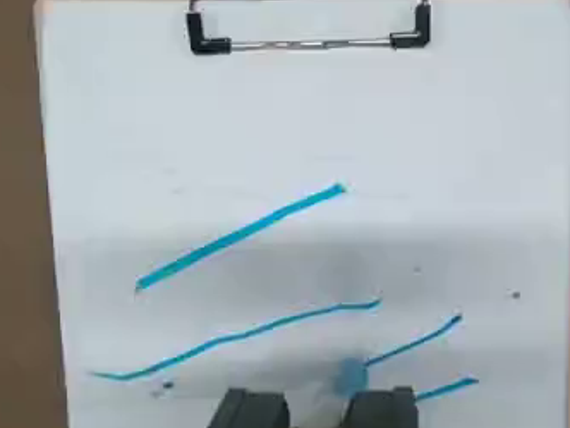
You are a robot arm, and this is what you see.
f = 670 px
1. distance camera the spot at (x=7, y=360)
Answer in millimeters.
296 millimeters
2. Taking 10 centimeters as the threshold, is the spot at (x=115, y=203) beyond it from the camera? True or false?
True
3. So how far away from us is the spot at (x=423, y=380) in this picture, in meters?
0.280 meters
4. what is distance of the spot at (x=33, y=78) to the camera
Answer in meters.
0.281 meters
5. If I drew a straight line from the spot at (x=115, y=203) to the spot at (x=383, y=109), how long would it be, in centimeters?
11.7 centimeters
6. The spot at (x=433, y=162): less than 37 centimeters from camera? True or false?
True
